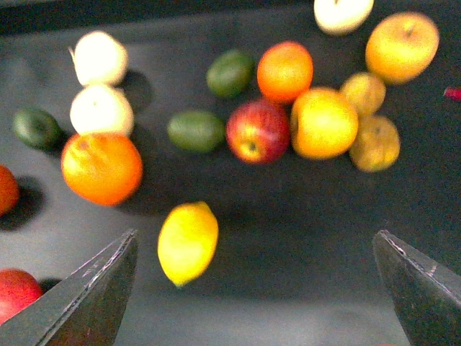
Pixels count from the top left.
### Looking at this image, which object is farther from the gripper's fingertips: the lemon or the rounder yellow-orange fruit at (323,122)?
the rounder yellow-orange fruit

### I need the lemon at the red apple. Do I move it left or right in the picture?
right

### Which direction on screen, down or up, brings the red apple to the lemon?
down

